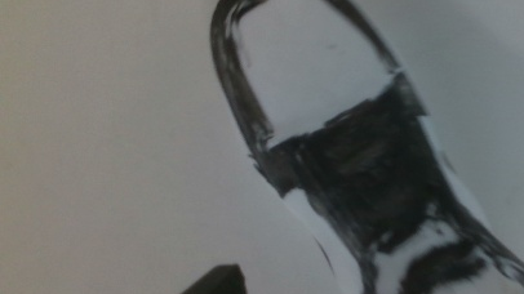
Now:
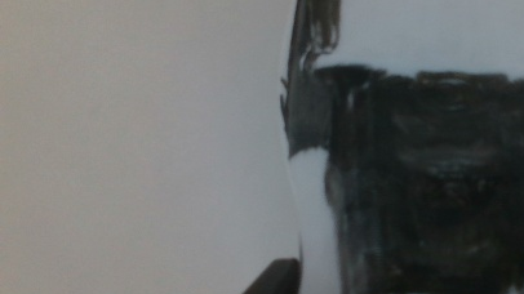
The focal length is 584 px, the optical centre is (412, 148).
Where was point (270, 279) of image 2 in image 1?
on the gripper
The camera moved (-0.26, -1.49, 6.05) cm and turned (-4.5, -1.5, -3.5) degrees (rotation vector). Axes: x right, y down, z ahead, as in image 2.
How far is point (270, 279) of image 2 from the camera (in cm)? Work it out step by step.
Match in image 1: it moves with the camera, so can't triangulate
Depth by eye ≈ 10.6 cm
